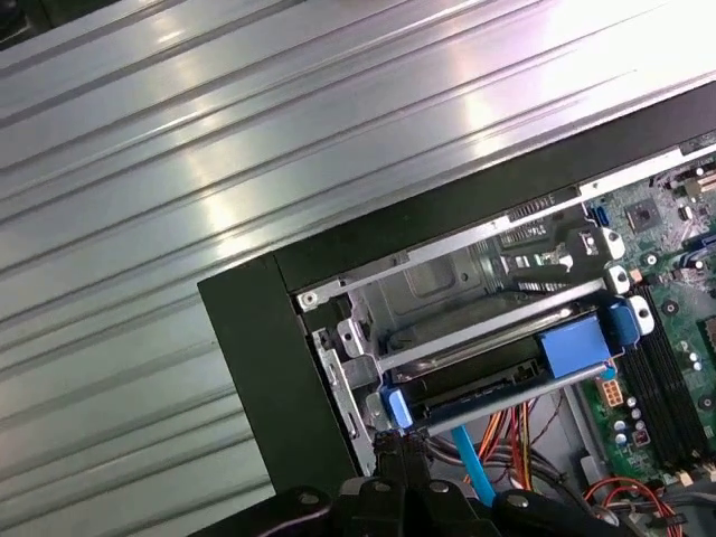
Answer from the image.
In the real scene, the point at column 449, row 338 and the point at column 662, row 261 are separated by 23.1 cm, point to point.
The point at column 662, row 261 sits 32.8 cm from the camera.
Judging by eye, the point at column 264, row 145 is 36.2 cm from the camera.
The point at column 426, row 162 lies at roughly 35.4 cm from the camera.
